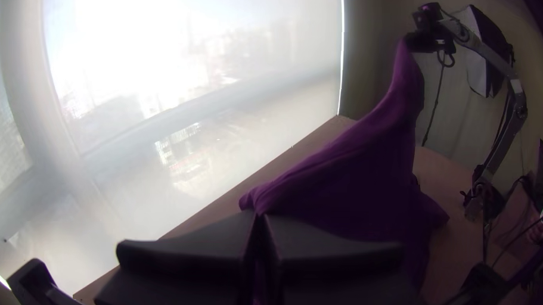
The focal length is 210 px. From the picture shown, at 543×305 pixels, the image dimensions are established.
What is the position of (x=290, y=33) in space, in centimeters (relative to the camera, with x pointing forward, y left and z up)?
(71.6, -8.2, 47.1)

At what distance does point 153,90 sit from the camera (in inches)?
17.04

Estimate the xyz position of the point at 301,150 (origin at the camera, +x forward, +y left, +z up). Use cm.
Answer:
(70.3, -10.3, 0.7)

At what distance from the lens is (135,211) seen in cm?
47.7

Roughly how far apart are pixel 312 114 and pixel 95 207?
98.7 centimetres

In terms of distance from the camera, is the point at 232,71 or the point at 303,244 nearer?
the point at 303,244

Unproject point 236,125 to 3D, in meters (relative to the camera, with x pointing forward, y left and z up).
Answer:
(0.682, 0.118, 0.090)

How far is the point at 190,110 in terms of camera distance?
0.535m

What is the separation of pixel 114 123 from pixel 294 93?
69.3 centimetres

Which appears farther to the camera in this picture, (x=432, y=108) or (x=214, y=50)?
(x=432, y=108)

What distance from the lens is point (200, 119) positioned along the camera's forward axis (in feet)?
1.871

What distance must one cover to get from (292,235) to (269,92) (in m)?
0.731

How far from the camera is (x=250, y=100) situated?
27.21 inches

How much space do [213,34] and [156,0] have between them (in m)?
0.197

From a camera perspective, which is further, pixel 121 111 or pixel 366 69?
pixel 366 69

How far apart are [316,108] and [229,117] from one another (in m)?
0.548

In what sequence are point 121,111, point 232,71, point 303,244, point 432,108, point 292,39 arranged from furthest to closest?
point 432,108 > point 292,39 > point 232,71 > point 121,111 > point 303,244

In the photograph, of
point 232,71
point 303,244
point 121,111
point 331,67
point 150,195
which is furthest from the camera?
point 331,67

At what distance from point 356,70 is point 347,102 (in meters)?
0.225

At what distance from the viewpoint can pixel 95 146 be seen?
350 millimetres

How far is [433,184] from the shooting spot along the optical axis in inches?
20.55

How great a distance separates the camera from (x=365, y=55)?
1081 mm

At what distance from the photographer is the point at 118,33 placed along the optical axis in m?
0.307
